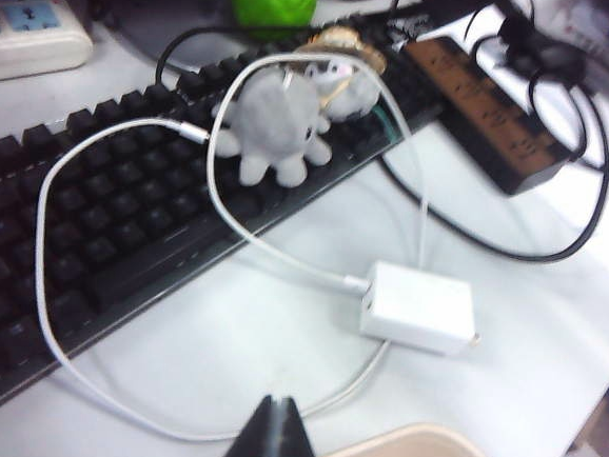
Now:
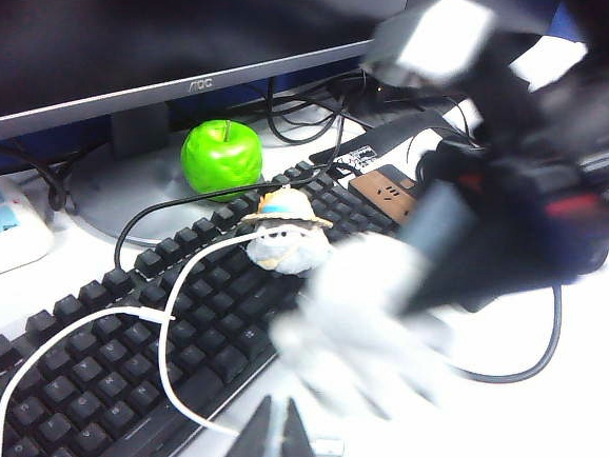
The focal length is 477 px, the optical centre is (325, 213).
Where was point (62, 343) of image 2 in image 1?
[104, 143]
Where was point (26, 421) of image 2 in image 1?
[67, 208]
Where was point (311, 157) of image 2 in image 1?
[363, 16]
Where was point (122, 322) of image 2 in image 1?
[164, 136]
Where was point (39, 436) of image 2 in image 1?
[80, 222]
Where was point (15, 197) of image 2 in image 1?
out of view
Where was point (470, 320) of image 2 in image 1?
[503, 203]
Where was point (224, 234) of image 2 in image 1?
hidden
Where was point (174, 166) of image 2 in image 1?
out of view
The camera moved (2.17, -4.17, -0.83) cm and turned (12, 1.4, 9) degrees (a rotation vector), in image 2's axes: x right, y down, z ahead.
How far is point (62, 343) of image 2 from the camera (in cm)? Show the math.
In image 1: (104, 143)
Lens distortion: small
With the camera's turn undone = (104, 143) rotated by (-12, -1.4, -9) degrees = (89, 280)
Parallax in y = 280 − 343 = -63 px
Pixels from centre = 280 − 213 = 67 px
Depth = (focal length × move down − pixels from centre × move ahead) ÷ parallax = (477 × (-4.17) − 67 × (-0.83)) ÷ (-63) = (-1989.09 − (-55.61)) ÷ (-63) = -1933.48 ÷ (-63) = 30.7 cm
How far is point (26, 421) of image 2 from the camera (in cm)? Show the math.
In image 1: (67, 208)
Lens distortion: small
With the camera's turn undone = (67, 208) rotated by (-12, -1.4, -9) degrees = (54, 353)
Parallax in y = 353 − 421 = -68 px
Pixels from centre = 353 − 213 = 140 px
Depth = (focal length × move down − pixels from centre × move ahead) ÷ parallax = (477 × (-4.17) − 140 × (-0.83)) ÷ (-68) = (-1989.09 − (-116.2)) ÷ (-68) = -1872.89 ÷ (-68) = 27.5 cm
